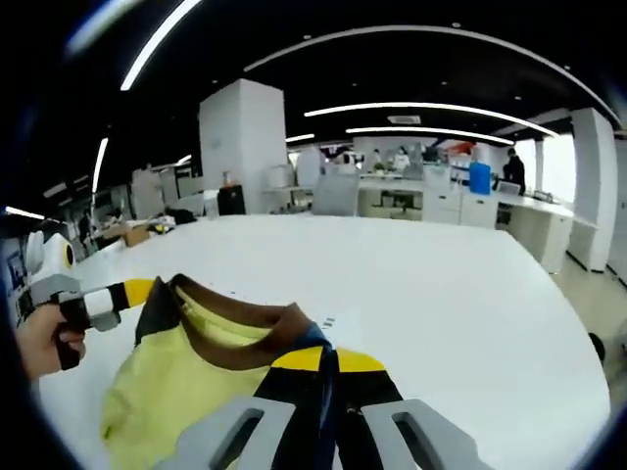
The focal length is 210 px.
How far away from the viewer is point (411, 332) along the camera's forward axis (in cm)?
24.3

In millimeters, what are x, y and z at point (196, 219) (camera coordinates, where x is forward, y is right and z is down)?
(1131, -812, -208)

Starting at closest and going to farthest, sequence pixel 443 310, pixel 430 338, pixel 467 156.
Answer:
pixel 430 338
pixel 443 310
pixel 467 156

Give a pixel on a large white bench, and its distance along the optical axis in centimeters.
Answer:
(459, 294), 29.9 centimeters

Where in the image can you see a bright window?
(549, 161)

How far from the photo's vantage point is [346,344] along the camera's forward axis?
0.238m

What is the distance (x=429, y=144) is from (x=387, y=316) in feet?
21.184

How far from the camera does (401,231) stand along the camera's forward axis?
620mm

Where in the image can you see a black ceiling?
(392, 69)

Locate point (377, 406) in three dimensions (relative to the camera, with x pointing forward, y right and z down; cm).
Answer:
(5.5, 1.8, 5.3)

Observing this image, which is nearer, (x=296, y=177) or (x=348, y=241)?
(x=348, y=241)

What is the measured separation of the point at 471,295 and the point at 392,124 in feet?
20.986

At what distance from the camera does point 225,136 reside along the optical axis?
2.306 metres

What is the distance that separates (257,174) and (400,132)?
4808 mm

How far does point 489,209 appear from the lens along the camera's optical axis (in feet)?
4.897

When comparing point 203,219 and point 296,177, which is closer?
point 203,219

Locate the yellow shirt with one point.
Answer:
(187, 382)

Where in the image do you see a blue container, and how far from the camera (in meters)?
(480, 177), 1.588 meters

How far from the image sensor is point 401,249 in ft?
1.623

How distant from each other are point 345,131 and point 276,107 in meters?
3.487

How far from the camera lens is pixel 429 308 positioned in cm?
27.9

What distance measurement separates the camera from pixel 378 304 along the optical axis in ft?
1.013
